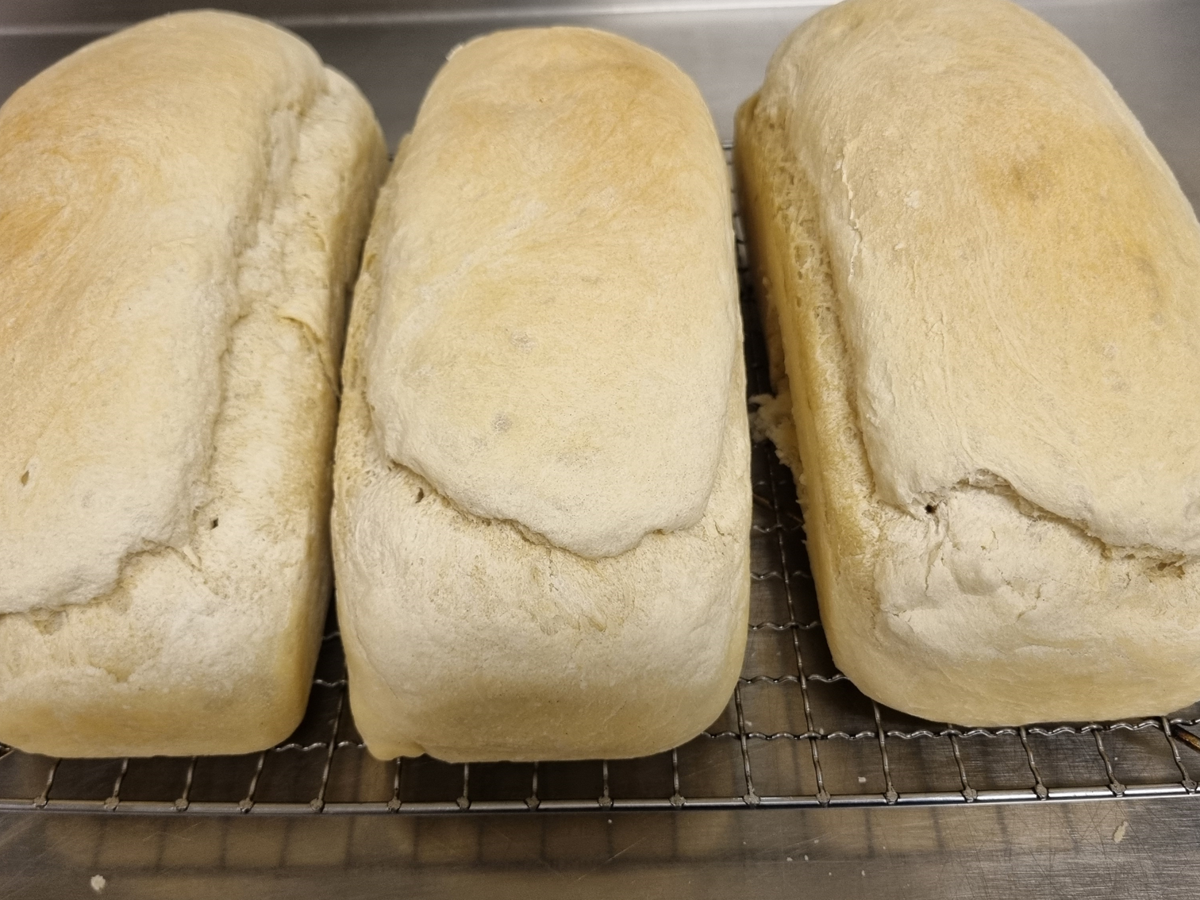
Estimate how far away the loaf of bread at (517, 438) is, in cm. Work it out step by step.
Endpoints: (540, 27), (540, 762)
Physical span ≈ 19.4 cm
Span in the image = 762 − 27 = 735 px
Focal length ≈ 1020 px
Depth = focal length × physical span ÷ span in the image = 1020 × 19.4 ÷ 735 = 26.9 cm
